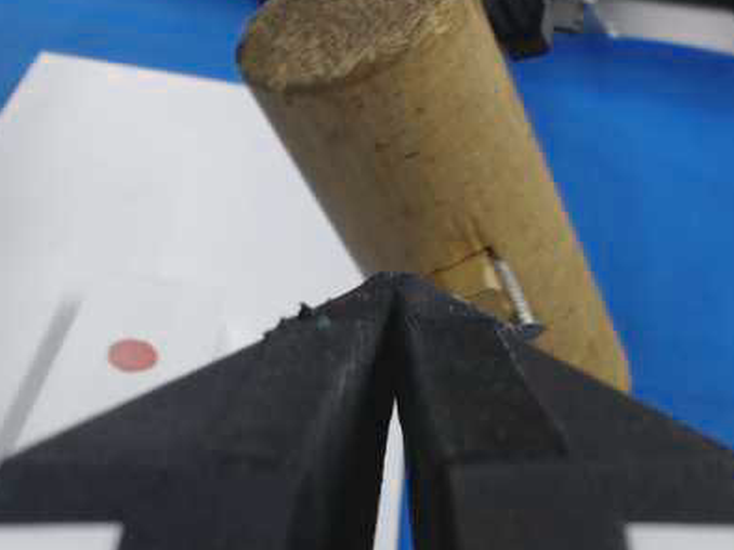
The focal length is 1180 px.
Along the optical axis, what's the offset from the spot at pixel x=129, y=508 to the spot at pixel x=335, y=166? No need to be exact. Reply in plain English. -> The additional distance from the camera to the spot at pixel x=335, y=166, beyond the spot at pixel x=129, y=508, is 14 cm.
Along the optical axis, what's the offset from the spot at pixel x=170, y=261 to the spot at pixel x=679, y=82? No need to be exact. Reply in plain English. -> The additional distance from the camera to the spot at pixel x=679, y=82, beyond the spot at pixel x=170, y=261, is 24 cm.
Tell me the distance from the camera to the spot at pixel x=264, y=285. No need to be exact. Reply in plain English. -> The camera is separated from the spot at pixel x=264, y=285 by 55 cm.
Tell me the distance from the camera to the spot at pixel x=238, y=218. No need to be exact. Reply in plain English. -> The range from the camera to the spot at pixel x=238, y=218 is 59 cm.
